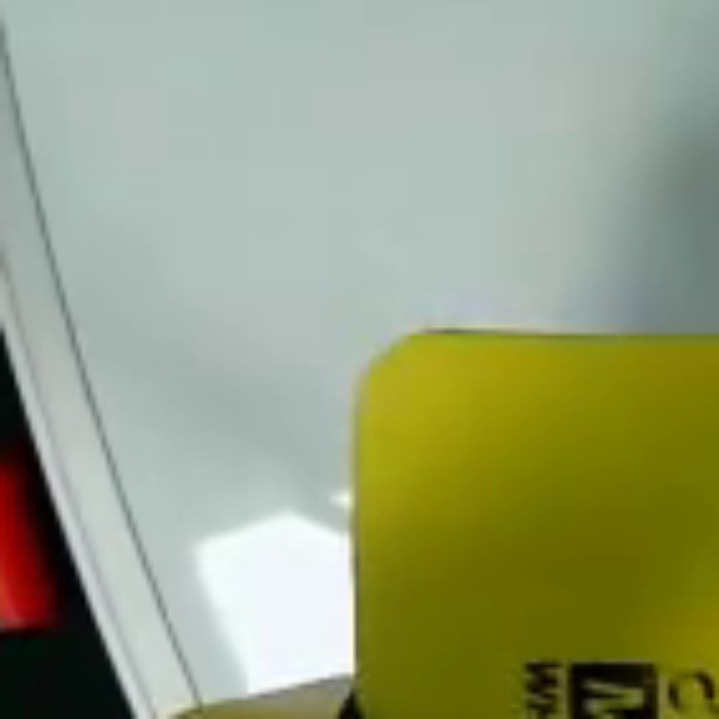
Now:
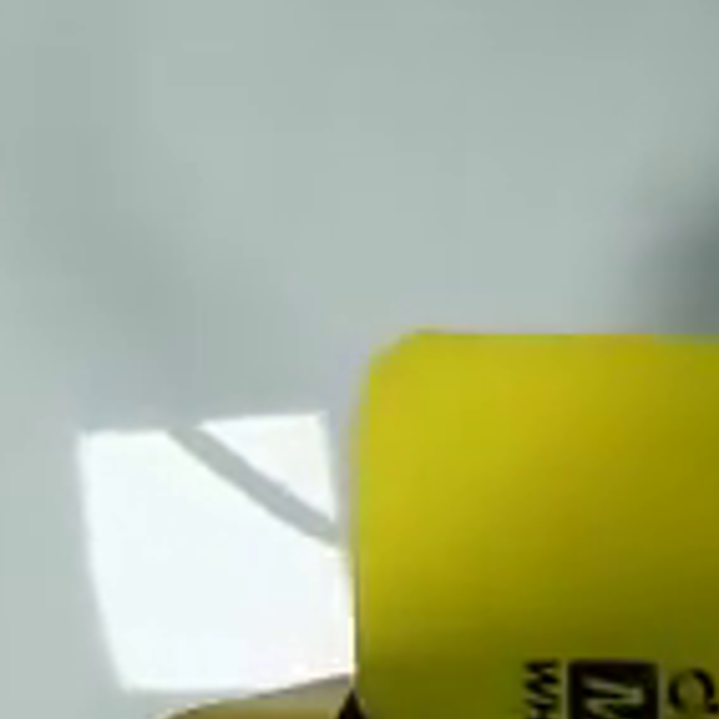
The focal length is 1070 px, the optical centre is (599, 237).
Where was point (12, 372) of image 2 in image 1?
hidden
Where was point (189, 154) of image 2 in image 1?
hidden
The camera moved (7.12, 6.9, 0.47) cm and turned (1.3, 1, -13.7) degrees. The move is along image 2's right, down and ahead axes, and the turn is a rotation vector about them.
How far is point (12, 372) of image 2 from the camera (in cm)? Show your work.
Match in image 1: hidden, so can't triangulate
Estimated depth ≈ 19.8 cm
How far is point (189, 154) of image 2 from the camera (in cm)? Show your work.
Match in image 1: hidden, so can't triangulate
Estimated depth ≈ 20.1 cm
